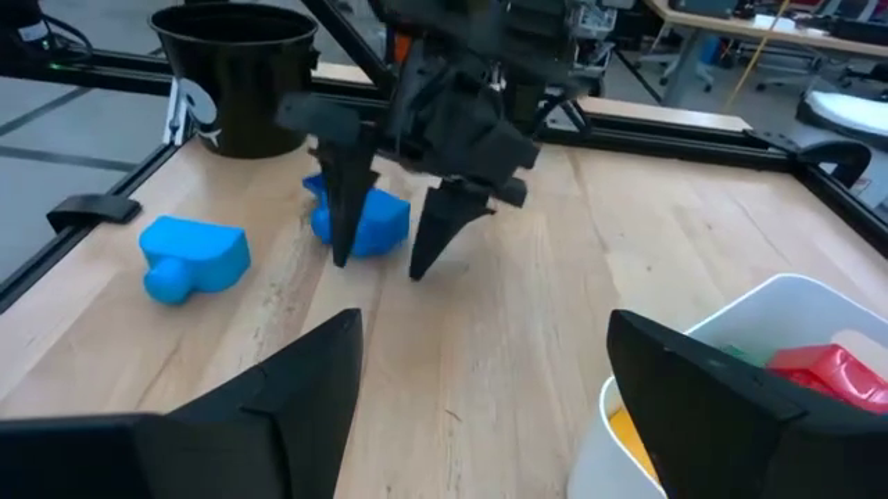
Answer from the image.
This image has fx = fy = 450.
the small blue plastic brick @ (196, 251) approach depth from the fingertips: 18.1 cm
end effector lateral offset to the small blue plastic brick @ (196, 251): 17.7 cm left
